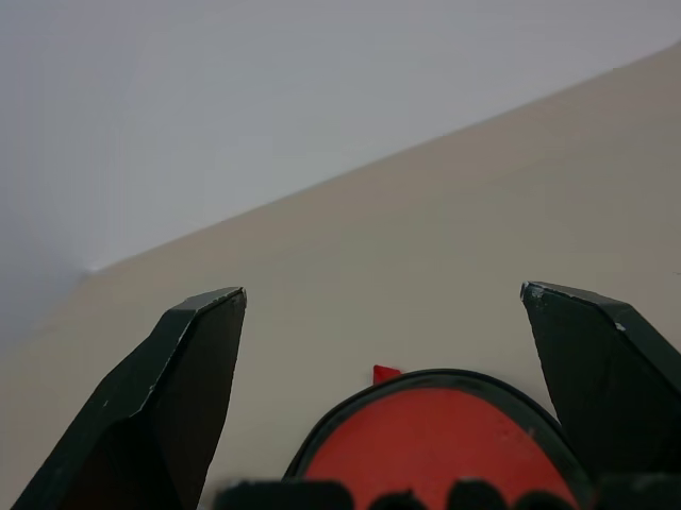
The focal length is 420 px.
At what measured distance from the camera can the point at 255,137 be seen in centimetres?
60.2

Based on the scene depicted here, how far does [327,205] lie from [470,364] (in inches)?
13.31

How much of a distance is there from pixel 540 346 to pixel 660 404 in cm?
3.3

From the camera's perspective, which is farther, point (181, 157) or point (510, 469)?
point (181, 157)

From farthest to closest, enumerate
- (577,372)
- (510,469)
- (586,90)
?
(586,90), (510,469), (577,372)

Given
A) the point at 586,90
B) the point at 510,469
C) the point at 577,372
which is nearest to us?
the point at 577,372

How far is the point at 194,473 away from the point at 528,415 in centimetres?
18.3

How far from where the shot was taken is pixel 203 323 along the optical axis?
7.6 centimetres

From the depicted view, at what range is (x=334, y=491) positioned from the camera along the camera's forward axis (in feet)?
0.159

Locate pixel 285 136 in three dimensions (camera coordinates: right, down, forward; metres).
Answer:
(-0.070, -0.169, 0.596)

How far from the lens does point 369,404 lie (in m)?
0.250

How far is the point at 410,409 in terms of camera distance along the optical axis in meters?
0.237

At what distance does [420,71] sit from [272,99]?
0.198 meters

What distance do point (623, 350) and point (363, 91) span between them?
21.03 inches

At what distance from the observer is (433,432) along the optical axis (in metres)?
0.223

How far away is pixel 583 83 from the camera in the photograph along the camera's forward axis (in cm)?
51.4

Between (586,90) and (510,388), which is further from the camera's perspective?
(586,90)

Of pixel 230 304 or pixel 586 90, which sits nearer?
pixel 230 304

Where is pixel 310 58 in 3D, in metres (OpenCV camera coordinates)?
(-0.032, -0.250, 0.532)

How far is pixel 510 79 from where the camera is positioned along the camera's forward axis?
1.721ft

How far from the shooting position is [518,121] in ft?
1.654

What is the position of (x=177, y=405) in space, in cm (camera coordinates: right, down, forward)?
(-2.5, 2.4, 6.5)
